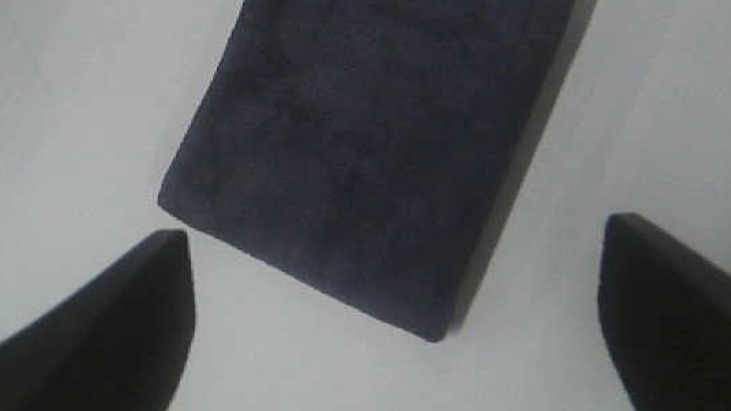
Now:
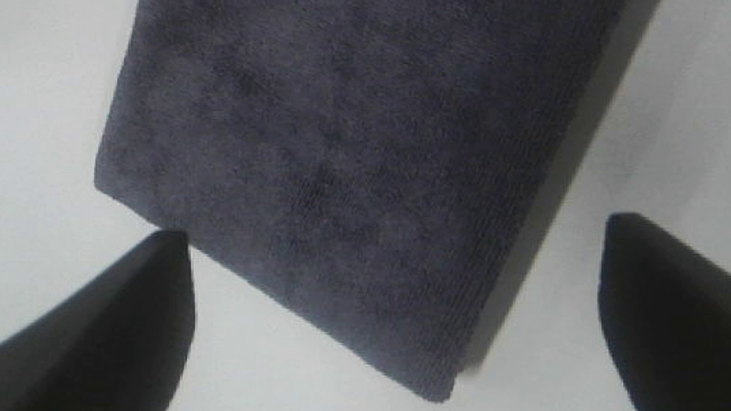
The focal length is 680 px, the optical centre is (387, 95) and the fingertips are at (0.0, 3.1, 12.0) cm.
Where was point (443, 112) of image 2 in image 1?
[444, 123]
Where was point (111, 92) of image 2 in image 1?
[186, 125]
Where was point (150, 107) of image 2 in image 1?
[219, 134]
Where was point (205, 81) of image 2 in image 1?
[266, 114]
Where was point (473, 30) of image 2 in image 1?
[464, 71]
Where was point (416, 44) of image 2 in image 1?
[426, 81]
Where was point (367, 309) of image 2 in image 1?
[386, 270]
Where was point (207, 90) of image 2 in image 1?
[268, 120]
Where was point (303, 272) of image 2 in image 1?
[334, 251]
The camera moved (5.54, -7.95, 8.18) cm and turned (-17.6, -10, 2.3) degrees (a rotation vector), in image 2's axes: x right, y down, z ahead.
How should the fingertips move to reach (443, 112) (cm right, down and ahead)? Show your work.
In image 1: (444, 123)
Lens distortion: small
With the camera's turn undone = (444, 123) rotated by (17.6, 10, -2.3) degrees = (569, -98)
Disparity in y = -98 - 112 = -210 px
Pixels from centre = -98 - 95 = -193 px
Depth = (focal length * move down - pixels from centre * move ahead) / disparity = (680 * (-7.95) - (-193) * 8.18) / (-210) = (-5406 - (-1578.74)) / (-210) = -3827.26 / (-210) = 18.2 cm
Right of the camera = (x - centre x) * depth / focal length = (443 - 387) * 18.2 / 680 = 1.5 cm
Down from the camera = (y - centre y) * depth / focal length = (112 - 95) * 18.2 / 680 = 0.5 cm
From the fingertips = (right, down, depth) - fingertips = (1.5, 0.5, 18.2) - (0.0, 3.1, 12.0) = (1.5, -2.6, 6.2) cm
Would closing now pinch that exact spot? no
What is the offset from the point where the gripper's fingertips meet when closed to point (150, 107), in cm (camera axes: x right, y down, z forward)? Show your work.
In image 1: (219, 134)
Lens distortion: small
With the camera's turn undone = (219, 134) rotated by (17.6, 10, -2.3) degrees = (336, -73)
Disparity in x = 336 - 150 = 186 px
Pixels from centre = 336 - 387 = -51 px
Depth = (focal length * move right - pixels from centre * move ahead) / disparity = (680 * 5.54 - (-51) * 8.18) / 186 = (3767.2 - (-417.18)) / 186 = 4184.38 / 186 = 22.5 cm
Right of the camera = (x - centre x) * depth / focal length = (150 - 387) * 22.5 / 680 = -7.8 cm
Down from the camera = (y - centre y) * depth / focal length = (107 - 95) * 22.5 / 680 = 0.4 cm
From the fingertips = (right, down, depth) - fingertips = (-7.8, 0.4, 22.5) - (0.0, 3.1, 12.0) = (-7.8, -2.7, 10.5) cm
Would closing now pinch that exact spot? no
